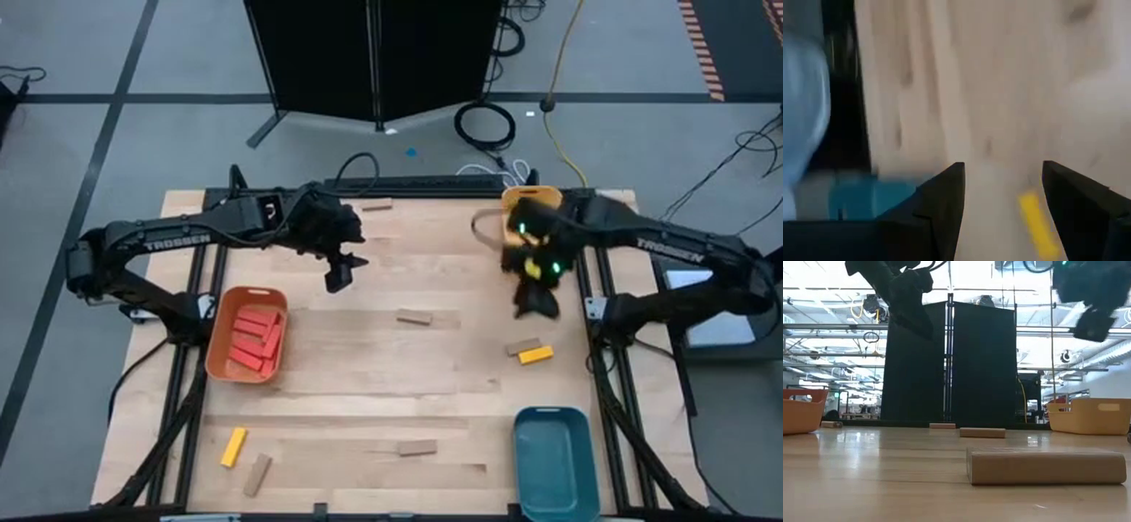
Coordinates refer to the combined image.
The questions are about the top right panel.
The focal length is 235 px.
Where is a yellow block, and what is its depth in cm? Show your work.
Pixel: (1039, 225)
Opposite edges: (1028, 230), (1047, 222)
Apparent span = √((1047 − 1028)² + (230 − 222)²) = 21 px
Real span ≈ 2.3 cm
Depth = focal length × real span ÷ apparent span = 235 × 2.3 ÷ 21 = 25.7 cm
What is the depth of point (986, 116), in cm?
31.8
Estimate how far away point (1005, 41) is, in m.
0.306
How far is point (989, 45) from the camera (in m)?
0.317
